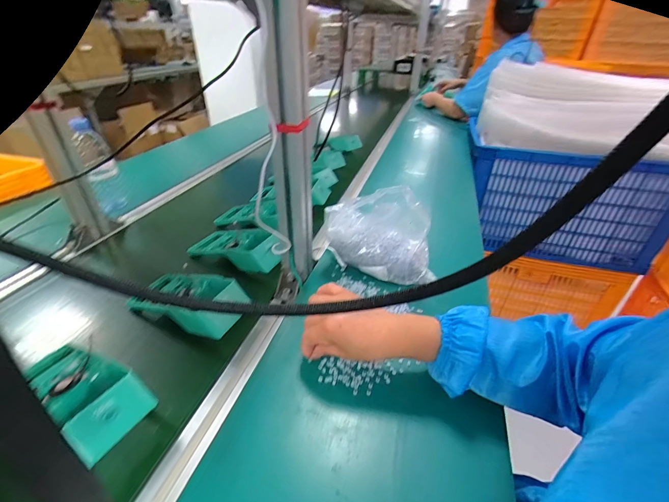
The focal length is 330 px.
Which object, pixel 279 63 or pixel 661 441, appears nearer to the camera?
pixel 661 441

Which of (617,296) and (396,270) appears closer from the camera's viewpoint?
(396,270)

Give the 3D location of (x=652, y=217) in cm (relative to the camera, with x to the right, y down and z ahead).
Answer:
(101.4, -10.6, 104.5)

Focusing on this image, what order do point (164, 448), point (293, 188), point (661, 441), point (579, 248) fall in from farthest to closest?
point (579, 248)
point (293, 188)
point (164, 448)
point (661, 441)

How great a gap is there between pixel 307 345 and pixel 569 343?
28.0cm

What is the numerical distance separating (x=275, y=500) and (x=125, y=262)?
22.02 inches

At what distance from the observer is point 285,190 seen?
0.47m

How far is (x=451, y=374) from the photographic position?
0.36 metres

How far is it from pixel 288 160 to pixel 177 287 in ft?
0.92

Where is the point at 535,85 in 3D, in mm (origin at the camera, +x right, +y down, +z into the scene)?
(646, -532, 1053)

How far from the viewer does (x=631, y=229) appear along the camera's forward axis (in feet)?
3.55

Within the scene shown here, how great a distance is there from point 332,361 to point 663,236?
1.26 meters

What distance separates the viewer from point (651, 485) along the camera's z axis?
176 mm

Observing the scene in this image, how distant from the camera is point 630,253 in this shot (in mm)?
1124

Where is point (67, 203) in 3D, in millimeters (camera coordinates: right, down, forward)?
(-503, -90, 620)

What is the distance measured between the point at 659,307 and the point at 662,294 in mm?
51

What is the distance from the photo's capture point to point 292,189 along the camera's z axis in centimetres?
47.5

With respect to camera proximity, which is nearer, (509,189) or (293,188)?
(293,188)

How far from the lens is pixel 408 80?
2.59 meters

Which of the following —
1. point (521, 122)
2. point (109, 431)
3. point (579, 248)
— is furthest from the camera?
point (579, 248)

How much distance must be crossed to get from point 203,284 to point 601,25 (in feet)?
8.16

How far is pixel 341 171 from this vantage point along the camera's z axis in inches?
40.46

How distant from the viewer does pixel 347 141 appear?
3.721 ft
